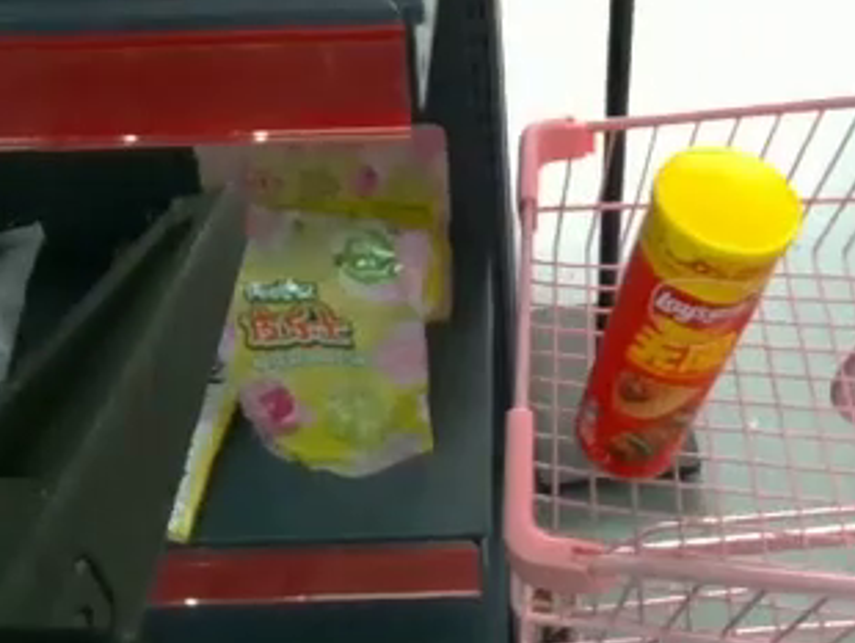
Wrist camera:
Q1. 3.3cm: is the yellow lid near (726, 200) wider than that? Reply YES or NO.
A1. YES

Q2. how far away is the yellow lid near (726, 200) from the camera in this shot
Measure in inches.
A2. 16in

